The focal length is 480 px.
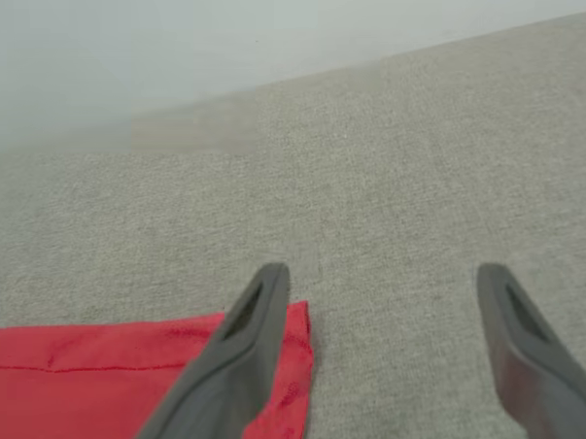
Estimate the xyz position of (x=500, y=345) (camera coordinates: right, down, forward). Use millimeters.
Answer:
(38, 23, 81)

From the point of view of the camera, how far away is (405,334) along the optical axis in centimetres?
17.2

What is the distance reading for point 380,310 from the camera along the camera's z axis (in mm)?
183

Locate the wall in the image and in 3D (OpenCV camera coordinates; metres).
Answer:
[148,22], at (-0.147, -0.204, 0.541)

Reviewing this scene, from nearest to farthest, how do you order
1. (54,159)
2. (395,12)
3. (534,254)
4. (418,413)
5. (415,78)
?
1. (418,413)
2. (534,254)
3. (415,78)
4. (54,159)
5. (395,12)

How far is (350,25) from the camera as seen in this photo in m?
0.53

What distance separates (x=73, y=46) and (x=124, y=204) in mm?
342

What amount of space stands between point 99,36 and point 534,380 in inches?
22.72

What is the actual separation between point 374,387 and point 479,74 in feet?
0.77

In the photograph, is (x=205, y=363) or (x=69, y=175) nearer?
(x=205, y=363)

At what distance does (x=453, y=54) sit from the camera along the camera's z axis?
351 mm

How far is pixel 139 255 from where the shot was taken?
0.828 ft

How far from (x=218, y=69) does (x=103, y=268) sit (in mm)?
368

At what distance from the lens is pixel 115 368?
0.641 ft

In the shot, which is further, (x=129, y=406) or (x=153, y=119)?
(x=153, y=119)

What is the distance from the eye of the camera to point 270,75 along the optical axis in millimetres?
567

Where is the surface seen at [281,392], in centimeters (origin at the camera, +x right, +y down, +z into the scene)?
(-0.4, 5.9, 16.2)

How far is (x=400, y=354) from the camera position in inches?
6.55
